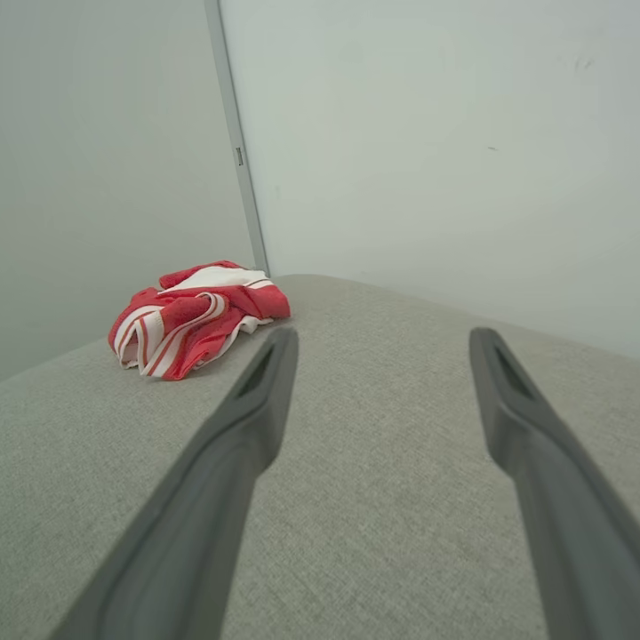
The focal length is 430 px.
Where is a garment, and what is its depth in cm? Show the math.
Position in the image: (217, 299)
Opposite edges: (119, 357), (263, 273)
Apparent size = √((263 − 119)² + (357 − 273)²) = 167 px
Physical size ≈ 16.6 cm
Distance from the camera = focal length × physical size ÷ apparent size = 430 × 16.6 ÷ 167 = 42.7 cm
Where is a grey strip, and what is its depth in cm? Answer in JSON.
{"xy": [241, 158], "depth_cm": 95.7}
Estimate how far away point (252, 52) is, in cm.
83.3
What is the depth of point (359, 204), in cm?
78.0
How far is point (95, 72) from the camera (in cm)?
71.2
